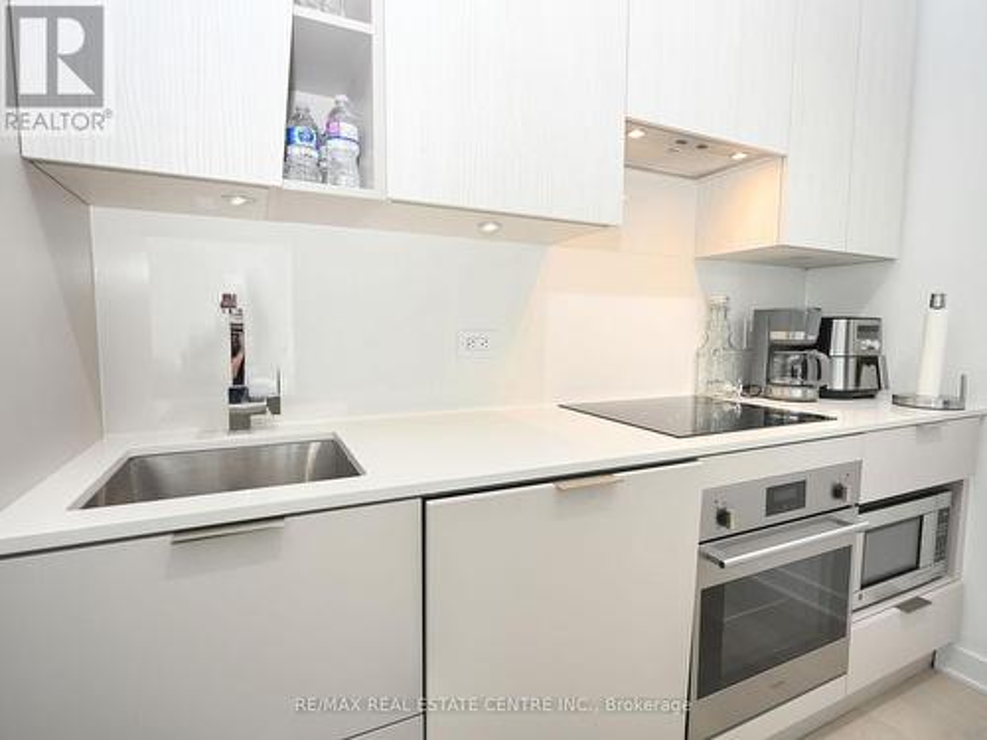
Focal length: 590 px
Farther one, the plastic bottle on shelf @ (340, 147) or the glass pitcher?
The more distant is the glass pitcher.

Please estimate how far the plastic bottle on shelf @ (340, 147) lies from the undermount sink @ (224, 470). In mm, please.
I'd say 692 millimetres.

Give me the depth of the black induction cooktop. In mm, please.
The black induction cooktop sits about 1496 millimetres away.

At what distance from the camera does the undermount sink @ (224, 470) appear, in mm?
Looks like 1206 millimetres.

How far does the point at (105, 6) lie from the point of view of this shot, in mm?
Depth: 914 millimetres.

